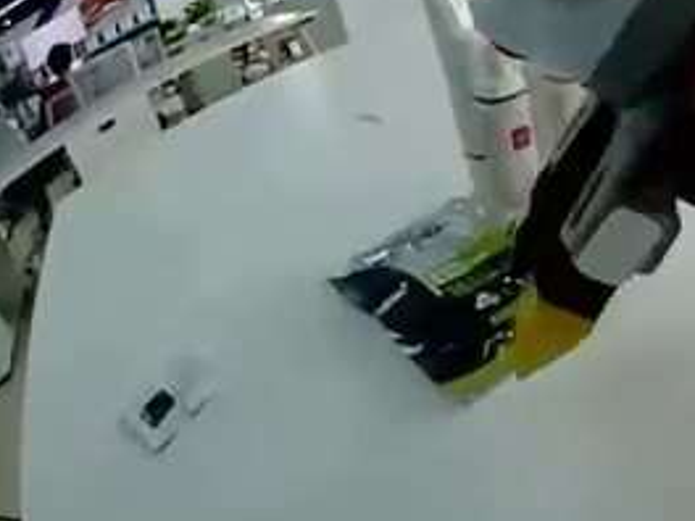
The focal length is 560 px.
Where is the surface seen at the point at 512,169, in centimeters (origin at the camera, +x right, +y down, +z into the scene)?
(10.5, -6.2, 35.3)

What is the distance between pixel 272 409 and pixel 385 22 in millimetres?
2843

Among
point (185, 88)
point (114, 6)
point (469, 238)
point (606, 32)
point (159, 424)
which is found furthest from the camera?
point (114, 6)

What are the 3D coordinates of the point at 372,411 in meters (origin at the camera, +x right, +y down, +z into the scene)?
(0.011, 0.072, 0.261)

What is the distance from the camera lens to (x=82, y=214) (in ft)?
2.674

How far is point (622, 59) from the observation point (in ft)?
0.491

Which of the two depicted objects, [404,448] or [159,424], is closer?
[404,448]

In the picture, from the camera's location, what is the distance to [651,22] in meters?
0.141

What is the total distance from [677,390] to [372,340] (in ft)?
0.536

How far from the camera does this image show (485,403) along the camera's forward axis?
0.239 metres

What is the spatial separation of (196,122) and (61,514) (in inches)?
32.67

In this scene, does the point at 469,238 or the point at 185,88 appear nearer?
the point at 469,238

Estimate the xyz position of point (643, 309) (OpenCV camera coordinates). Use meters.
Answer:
(0.147, 0.021, 0.250)

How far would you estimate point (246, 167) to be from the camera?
2.130 feet

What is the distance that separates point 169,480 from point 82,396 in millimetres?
152

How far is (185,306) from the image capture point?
42.2 cm

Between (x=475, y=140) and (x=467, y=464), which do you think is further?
(x=475, y=140)

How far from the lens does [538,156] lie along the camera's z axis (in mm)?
356

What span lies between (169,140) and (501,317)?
2.758 ft

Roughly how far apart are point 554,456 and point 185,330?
0.281 meters

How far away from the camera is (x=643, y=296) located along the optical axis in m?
0.258

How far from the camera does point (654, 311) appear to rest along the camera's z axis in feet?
0.807

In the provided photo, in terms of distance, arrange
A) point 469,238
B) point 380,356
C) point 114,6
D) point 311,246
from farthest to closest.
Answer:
point 114,6 → point 311,246 → point 469,238 → point 380,356
